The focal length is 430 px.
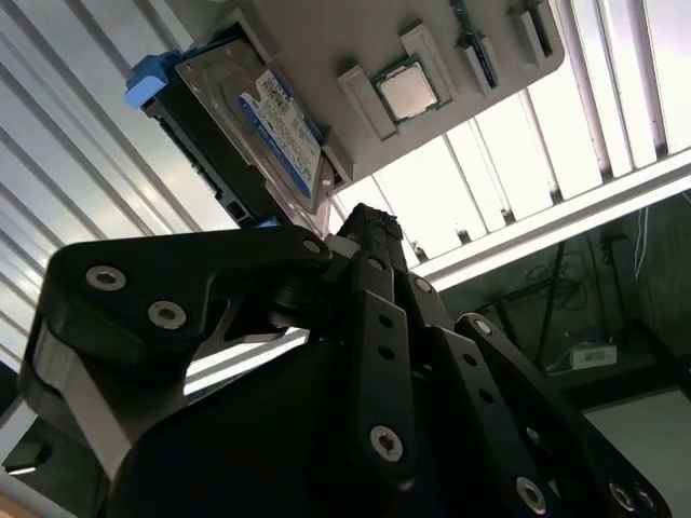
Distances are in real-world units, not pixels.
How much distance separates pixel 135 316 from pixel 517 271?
55.51 inches

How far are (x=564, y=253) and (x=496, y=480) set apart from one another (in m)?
1.41

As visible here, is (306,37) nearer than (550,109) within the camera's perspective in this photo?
Yes

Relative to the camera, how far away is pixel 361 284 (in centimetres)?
10.7

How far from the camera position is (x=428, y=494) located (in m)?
0.07

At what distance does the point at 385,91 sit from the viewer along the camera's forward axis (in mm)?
291

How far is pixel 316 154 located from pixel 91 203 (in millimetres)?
218

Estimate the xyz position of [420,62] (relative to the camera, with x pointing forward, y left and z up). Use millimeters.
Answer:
(279, -50, 128)

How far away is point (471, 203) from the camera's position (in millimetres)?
353

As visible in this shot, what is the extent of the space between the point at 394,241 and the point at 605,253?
140.4 centimetres

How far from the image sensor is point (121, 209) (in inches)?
14.34

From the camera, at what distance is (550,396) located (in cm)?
9.9

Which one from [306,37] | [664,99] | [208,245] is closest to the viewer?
[208,245]

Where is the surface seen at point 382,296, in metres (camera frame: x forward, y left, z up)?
(0.108, -0.010, -0.010)

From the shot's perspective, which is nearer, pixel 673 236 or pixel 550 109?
pixel 550 109

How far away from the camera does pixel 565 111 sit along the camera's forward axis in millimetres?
311

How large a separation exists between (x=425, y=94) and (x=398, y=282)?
0.20m

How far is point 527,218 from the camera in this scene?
1.170 feet

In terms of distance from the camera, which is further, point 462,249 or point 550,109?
point 462,249

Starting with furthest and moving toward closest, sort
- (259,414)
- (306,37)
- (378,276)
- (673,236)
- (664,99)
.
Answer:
1. (673,236)
2. (664,99)
3. (306,37)
4. (378,276)
5. (259,414)

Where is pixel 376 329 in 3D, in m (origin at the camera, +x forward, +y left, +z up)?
(0.089, -0.007, -0.015)

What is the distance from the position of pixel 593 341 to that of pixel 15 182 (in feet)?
5.50

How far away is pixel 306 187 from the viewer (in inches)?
8.84
